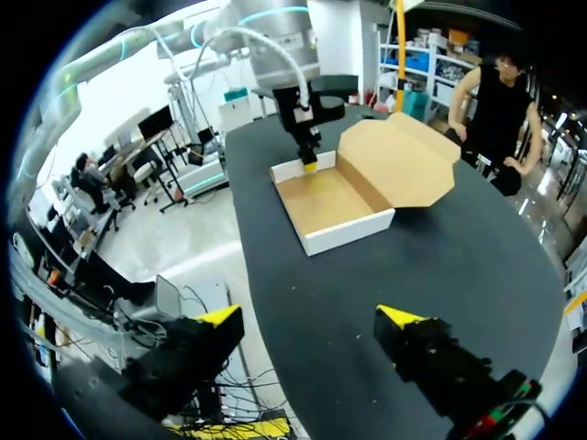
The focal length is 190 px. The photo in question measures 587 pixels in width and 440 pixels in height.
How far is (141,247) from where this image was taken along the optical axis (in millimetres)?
1354

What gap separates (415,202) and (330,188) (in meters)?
0.166

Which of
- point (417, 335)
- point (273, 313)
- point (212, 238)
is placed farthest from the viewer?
point (212, 238)

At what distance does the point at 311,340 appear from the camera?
199 mm

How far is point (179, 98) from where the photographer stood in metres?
1.075

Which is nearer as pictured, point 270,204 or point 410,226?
point 410,226

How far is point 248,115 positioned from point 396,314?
313.2 cm

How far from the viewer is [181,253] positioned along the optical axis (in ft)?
4.128

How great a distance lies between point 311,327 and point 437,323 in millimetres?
167

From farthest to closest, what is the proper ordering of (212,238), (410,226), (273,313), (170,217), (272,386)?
1. (170,217)
2. (212,238)
3. (272,386)
4. (410,226)
5. (273,313)

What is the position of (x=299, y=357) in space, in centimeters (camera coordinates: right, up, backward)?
(-0.8, -13.9, -18.7)

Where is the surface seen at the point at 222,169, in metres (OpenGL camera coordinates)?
(-0.759, 0.595, -1.545)

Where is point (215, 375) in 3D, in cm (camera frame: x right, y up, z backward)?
(-4.4, -6.7, -6.6)

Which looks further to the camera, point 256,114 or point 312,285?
point 256,114

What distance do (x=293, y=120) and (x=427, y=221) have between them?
0.943ft

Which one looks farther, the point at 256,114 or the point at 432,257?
the point at 256,114

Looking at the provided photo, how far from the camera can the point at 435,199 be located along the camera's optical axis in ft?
0.753

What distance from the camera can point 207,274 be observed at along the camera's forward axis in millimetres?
1124

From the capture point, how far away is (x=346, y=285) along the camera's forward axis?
239 millimetres

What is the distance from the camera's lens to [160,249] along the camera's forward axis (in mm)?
1302

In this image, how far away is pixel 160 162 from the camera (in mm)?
1794

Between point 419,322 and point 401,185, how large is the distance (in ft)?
0.819
